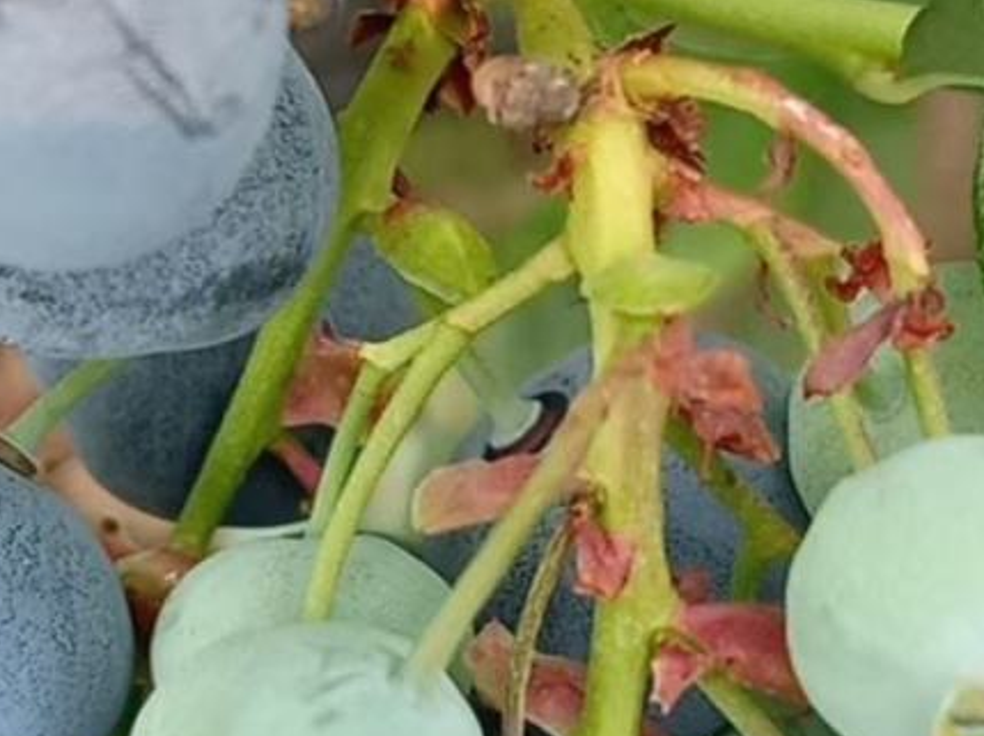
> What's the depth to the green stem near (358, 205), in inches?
4.9 inches
